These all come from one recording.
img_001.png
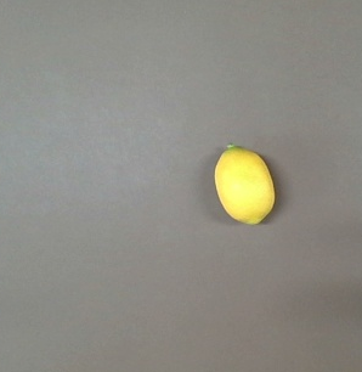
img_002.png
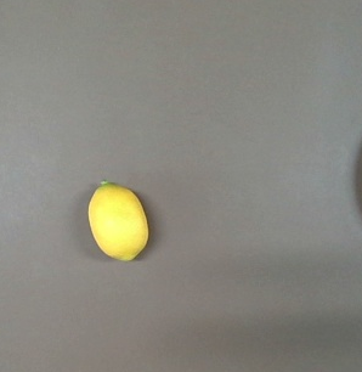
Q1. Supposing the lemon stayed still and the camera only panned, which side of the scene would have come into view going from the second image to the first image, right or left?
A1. left

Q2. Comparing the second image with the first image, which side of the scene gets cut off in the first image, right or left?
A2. right

